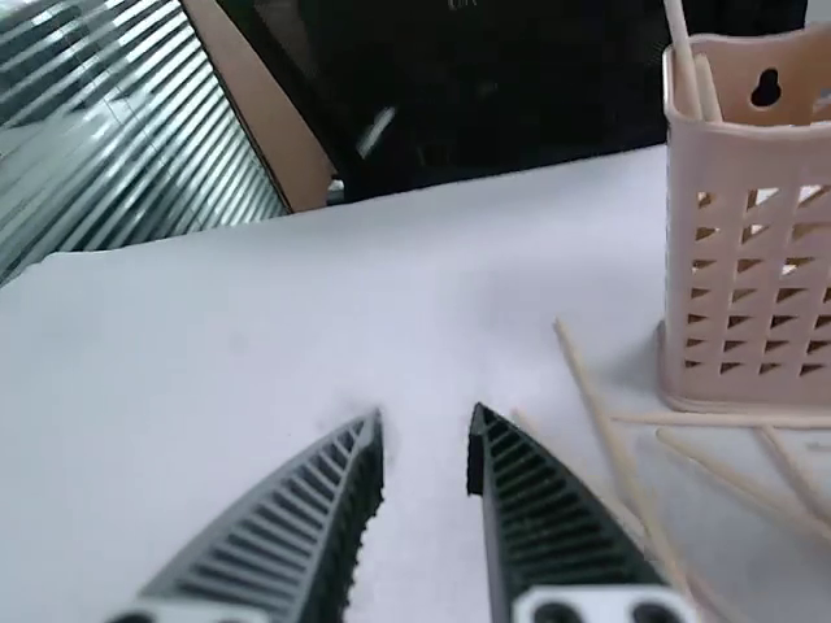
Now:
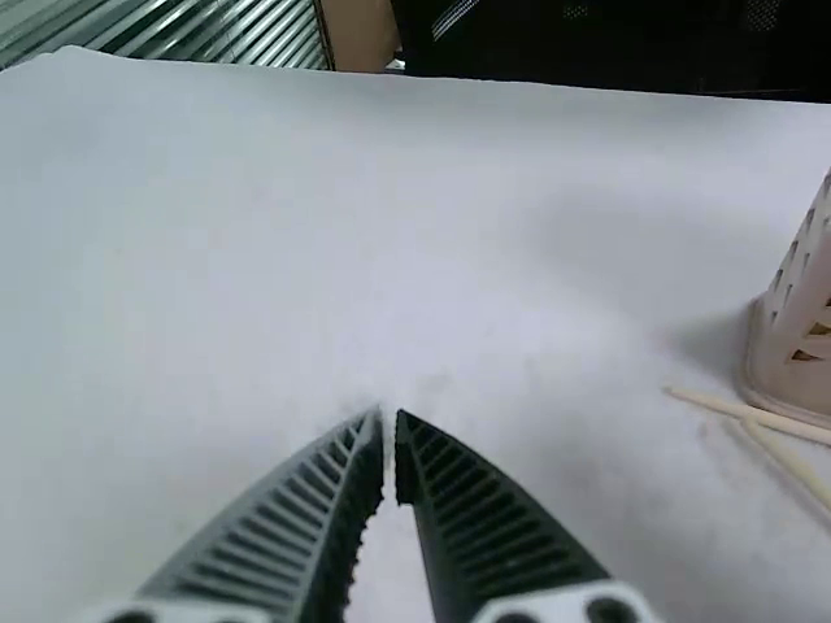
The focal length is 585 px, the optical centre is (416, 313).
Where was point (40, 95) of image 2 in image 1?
[37, 304]
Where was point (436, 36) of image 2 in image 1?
[364, 153]
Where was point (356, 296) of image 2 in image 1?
[340, 407]
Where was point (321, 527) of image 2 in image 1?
on the gripper
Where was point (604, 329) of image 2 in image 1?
[545, 379]
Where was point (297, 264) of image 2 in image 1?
[286, 392]
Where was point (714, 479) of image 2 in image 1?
[656, 480]
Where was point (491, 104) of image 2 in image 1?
[415, 212]
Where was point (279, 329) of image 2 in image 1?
[283, 452]
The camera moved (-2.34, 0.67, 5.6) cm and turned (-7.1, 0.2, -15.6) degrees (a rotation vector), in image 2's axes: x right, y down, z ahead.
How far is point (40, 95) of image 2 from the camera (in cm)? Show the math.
In image 1: (37, 304)
Lens distortion: small
Without the rotation = (37, 304) rotated by (7.1, -0.2, 15.6) degrees = (53, 127)
Parallax in y = 127 - 95 = 32 px
Pixels from centre = 127 - 313 = -186 px
Depth = (focal length · move down - pixels from centre · move ahead) / parallax = (585 · 0.67 - (-186) · 5.6) / 32 = (391.95 - (-1041.6)) / 32 = 1433.55 / 32 = 44.8 cm
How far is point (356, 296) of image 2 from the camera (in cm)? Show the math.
In image 1: (340, 407)
Lens distortion: small
Without the rotation = (340, 407) rotated by (7.1, -0.2, 15.6) degrees = (326, 311)
Parallax in x = 326 - 356 = -30 px
Pixels from centre = 326 - 416 = -90 px
Depth = (focal length · move right - pixels from centre · move ahead) / parallax = (585 · (-2.34) - (-90) · 5.6) / (-30) = (-1368.9 - (-504)) / (-30) = -864.9 / (-30) = 28.8 cm
